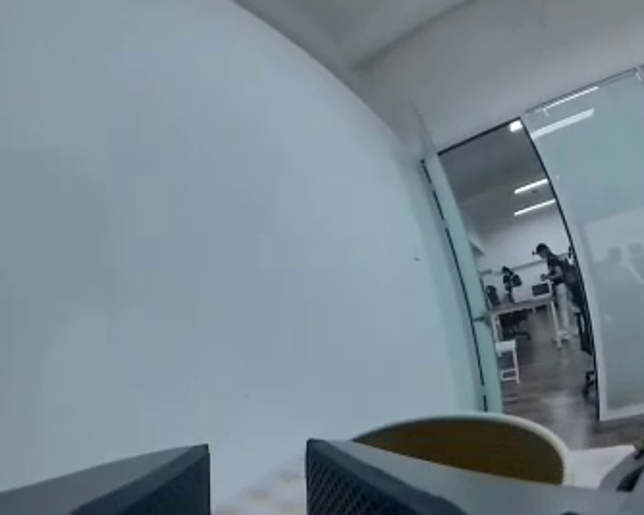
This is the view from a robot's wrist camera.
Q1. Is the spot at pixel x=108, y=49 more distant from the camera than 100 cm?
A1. nope

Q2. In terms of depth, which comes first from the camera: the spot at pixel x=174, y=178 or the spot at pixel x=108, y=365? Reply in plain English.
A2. Should be the spot at pixel x=108, y=365.

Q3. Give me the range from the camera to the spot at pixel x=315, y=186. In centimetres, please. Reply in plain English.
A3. Somewhere near 99.8 cm.

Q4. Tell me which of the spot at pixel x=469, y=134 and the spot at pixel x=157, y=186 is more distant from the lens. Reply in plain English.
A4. It's the spot at pixel x=469, y=134.

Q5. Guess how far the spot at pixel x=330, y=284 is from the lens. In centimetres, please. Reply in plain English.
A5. Maybe 87.0 cm.

